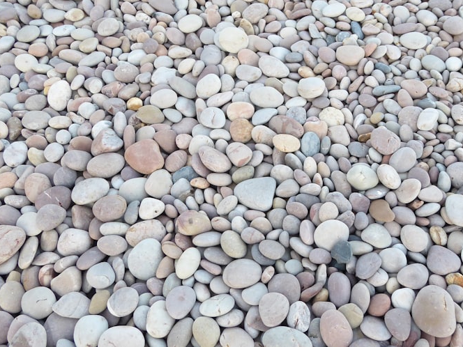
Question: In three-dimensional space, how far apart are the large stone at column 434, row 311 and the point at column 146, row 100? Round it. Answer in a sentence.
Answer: The point at column 146, row 100 lies at a distance from the large stone at column 434, row 311 of about 51 cm.

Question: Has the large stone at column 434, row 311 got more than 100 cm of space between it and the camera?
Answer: No.

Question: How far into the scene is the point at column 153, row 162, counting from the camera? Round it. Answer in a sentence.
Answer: Seen from the camera, the point at column 153, row 162 lies at a depth of 71 cm.

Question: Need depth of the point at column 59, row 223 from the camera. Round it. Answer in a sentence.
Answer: Along the camera's viewing axis, the point at column 59, row 223 is 66 cm out.

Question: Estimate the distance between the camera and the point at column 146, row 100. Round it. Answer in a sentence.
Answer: Along the camera's viewing axis, the point at column 146, row 100 is 79 cm out.

